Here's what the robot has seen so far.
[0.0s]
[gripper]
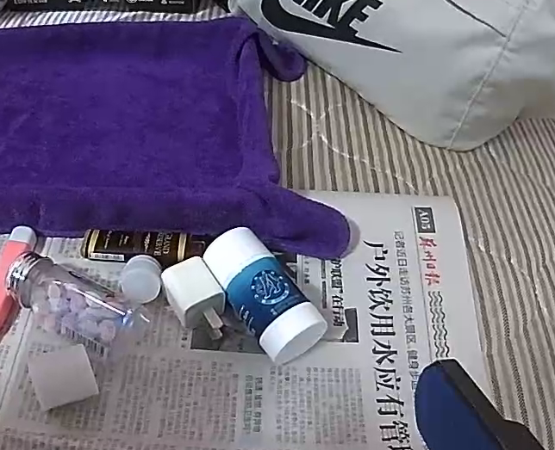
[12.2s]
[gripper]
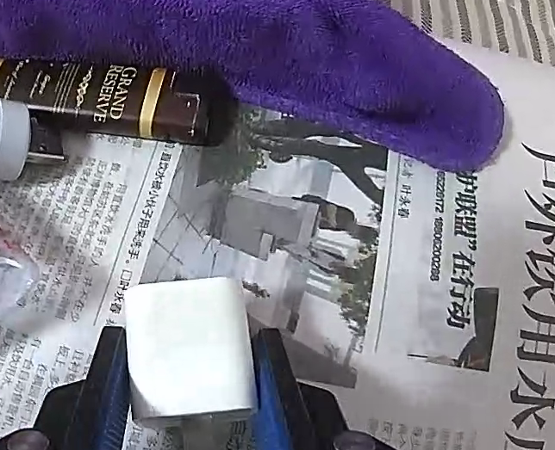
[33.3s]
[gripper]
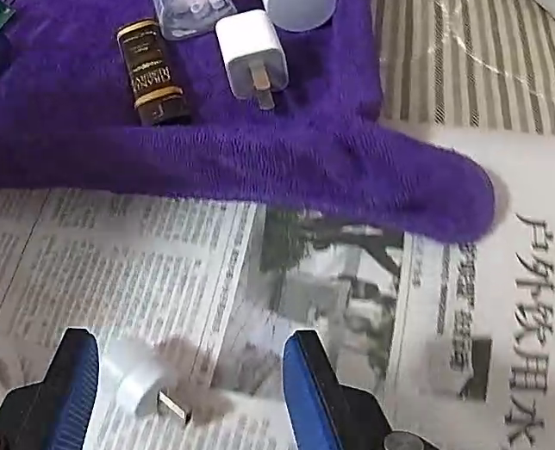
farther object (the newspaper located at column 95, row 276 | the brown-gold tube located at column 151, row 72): brown-gold tube
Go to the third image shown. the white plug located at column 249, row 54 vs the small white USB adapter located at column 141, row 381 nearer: small white USB adapter
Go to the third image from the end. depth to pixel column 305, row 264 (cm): 33
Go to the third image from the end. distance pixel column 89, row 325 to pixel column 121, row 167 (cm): 14
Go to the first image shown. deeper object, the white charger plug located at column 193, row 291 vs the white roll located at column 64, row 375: white charger plug
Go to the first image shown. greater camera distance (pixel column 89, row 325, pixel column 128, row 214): pixel column 128, row 214
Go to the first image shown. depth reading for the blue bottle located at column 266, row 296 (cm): 28
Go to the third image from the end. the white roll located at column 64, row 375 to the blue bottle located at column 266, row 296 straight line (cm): 11
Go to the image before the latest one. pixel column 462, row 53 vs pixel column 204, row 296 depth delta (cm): 7
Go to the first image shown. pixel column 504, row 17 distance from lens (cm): 32
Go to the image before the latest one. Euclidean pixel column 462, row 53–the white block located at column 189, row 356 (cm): 14
